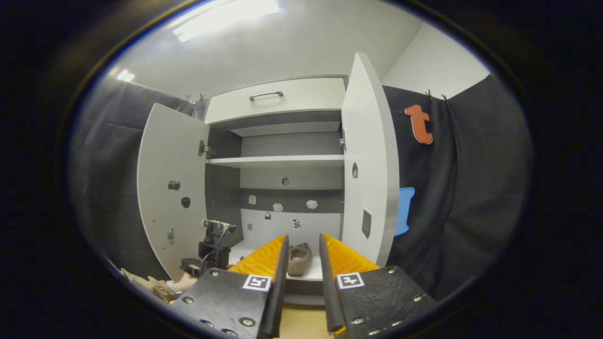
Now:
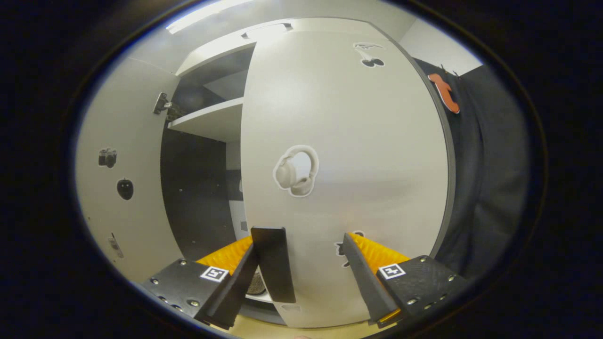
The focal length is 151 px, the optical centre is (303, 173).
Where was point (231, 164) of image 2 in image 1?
[243, 183]
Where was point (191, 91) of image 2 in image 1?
[216, 134]
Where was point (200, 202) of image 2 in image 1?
[224, 209]
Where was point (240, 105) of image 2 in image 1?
[254, 159]
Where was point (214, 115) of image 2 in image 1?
[238, 160]
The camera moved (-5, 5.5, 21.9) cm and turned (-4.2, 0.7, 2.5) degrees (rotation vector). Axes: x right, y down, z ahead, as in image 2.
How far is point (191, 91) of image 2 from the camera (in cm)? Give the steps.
In image 1: (216, 134)
Lens distortion: too large to triangulate
Depth ≈ 25.5 cm
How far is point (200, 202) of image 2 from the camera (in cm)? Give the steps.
In image 1: (224, 209)
Lens distortion: too large to triangulate
Depth ≈ 33.6 cm
